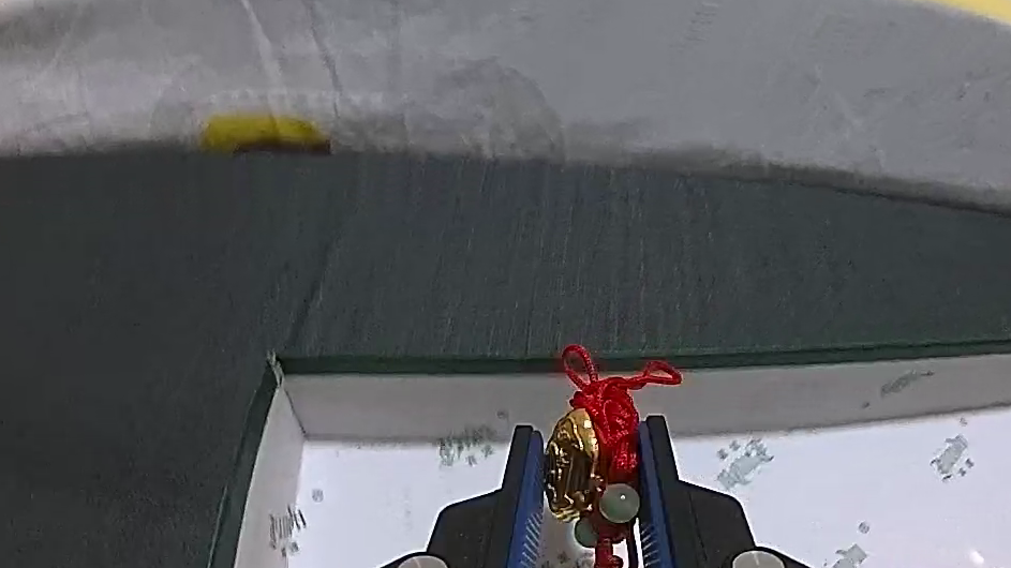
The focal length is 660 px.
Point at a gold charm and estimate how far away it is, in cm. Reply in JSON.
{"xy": [573, 451], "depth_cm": 12.3}
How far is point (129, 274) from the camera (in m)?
0.225
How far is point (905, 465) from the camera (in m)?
0.179
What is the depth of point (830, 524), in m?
0.165
